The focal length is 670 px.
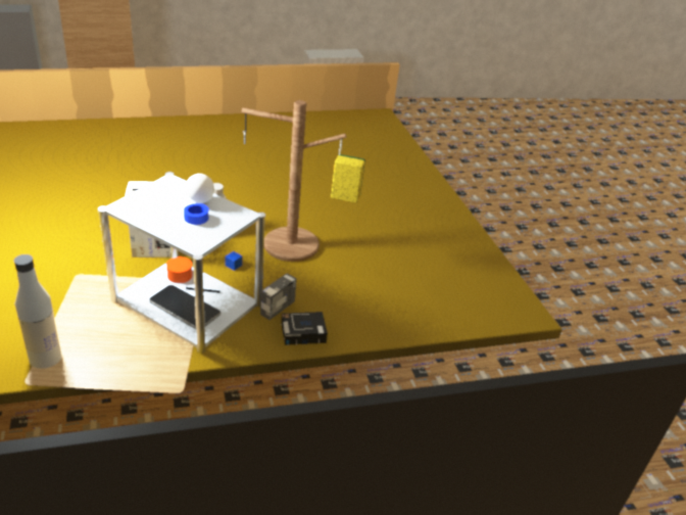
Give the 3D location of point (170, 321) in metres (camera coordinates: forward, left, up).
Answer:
(1.352, 0.351, -0.130)

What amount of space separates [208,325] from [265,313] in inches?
4.78

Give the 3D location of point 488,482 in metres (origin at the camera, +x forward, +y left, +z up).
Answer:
(1.162, -0.247, -0.384)

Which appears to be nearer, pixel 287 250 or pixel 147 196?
pixel 147 196

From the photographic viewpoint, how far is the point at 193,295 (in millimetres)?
1411

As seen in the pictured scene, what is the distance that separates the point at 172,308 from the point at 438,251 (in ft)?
2.185

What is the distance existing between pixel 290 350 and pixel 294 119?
48.8 cm

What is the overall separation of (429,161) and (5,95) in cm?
129.5

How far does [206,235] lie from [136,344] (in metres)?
0.272

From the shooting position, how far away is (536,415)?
42.46 inches

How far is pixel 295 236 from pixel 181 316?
36.6 cm

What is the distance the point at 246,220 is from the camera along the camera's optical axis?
1.283 m

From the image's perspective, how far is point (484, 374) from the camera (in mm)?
2546

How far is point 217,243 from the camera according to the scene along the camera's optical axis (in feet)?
3.978

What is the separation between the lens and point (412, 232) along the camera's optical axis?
172.4 centimetres

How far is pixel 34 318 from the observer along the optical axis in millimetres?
1154

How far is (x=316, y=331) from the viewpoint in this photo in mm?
1342

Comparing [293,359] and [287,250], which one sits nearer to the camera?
[293,359]

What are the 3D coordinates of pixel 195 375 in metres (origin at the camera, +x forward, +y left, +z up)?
(1.267, 0.281, -0.225)

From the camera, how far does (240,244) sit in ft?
5.275
